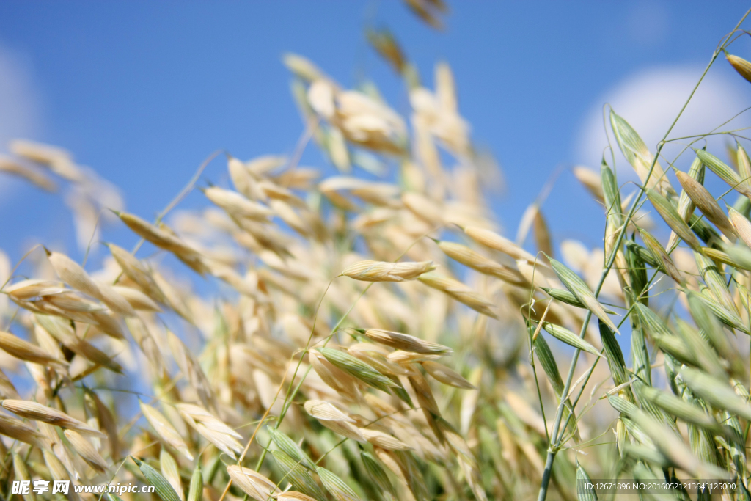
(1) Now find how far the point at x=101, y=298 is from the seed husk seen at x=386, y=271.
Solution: approx. 7.7 centimeters
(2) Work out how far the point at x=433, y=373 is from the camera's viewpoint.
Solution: approx. 13.5 centimeters
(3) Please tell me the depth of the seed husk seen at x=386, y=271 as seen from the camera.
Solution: approx. 12.6 centimeters
